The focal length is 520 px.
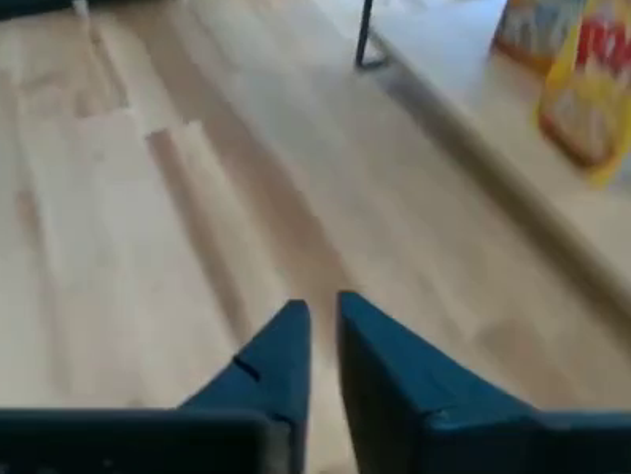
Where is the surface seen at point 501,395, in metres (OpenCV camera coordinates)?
(0.023, 0.019, 0.066)

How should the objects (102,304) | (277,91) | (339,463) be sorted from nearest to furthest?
(339,463) → (102,304) → (277,91)

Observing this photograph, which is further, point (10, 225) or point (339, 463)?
point (10, 225)

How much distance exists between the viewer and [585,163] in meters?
0.336

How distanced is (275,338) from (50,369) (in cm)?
25.4

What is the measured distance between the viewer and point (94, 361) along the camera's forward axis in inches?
11.30

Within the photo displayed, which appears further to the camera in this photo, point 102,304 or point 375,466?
point 102,304

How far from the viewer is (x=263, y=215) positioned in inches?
14.26

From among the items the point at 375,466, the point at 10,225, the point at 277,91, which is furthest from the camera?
the point at 277,91

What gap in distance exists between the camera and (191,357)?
0.294 metres

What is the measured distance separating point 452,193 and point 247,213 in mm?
152

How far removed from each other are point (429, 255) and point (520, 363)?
0.282ft

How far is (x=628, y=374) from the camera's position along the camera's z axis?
313 mm

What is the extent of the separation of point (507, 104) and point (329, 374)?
0.235m

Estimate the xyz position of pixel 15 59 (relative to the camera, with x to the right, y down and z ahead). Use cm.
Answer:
(-28.1, -16.6, 45.3)

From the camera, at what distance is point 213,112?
16.79 inches

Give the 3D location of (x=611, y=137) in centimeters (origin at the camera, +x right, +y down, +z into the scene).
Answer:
(17.3, -5.9, 31.5)

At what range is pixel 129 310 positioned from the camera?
0.308m

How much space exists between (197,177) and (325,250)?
11.3 centimetres

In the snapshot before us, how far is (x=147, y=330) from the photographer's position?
302mm

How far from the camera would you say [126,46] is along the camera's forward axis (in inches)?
18.75

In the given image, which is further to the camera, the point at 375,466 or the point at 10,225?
the point at 10,225

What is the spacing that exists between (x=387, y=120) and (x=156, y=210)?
0.670 feet
